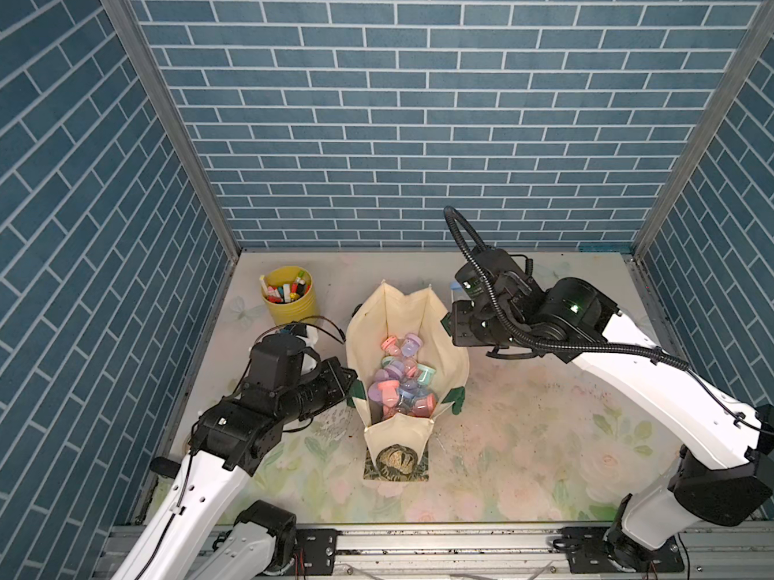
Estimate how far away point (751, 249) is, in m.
0.848
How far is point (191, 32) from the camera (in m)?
0.826
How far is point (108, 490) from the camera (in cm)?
77.0
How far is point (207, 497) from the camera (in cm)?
45.1
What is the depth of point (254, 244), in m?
1.257
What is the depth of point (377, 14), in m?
0.800
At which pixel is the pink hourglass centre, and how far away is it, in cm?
(389, 343), 97.2 cm
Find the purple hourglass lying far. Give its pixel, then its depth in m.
(409, 343), 0.952 m
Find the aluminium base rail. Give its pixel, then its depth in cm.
(358, 577), 73.5 cm
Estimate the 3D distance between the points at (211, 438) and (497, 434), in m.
0.587
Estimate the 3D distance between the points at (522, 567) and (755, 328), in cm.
64.4
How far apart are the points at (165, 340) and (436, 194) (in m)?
0.731
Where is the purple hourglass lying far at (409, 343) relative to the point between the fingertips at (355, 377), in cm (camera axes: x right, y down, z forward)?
8.8, -3.2, 21.0
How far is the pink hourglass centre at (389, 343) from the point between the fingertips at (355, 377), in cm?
23.6
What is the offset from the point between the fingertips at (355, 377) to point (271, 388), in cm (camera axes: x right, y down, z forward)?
-7.4, -3.0, -20.8
